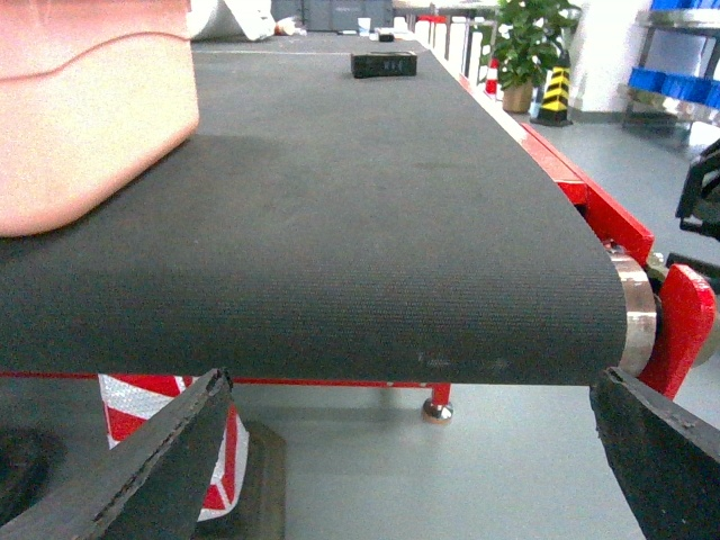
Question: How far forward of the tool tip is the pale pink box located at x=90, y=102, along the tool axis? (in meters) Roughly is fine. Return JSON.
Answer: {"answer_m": 0.23}

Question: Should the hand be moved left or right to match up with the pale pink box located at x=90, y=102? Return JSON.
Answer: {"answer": "left"}

